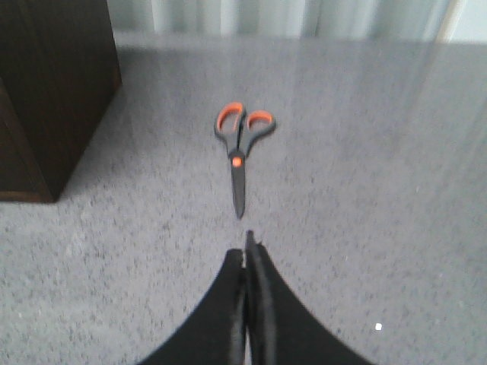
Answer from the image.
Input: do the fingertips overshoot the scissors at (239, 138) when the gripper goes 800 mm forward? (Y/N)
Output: Y
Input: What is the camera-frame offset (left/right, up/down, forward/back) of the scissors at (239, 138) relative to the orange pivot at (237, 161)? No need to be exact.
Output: right: 2 mm, up: 29 mm and forward: 35 mm
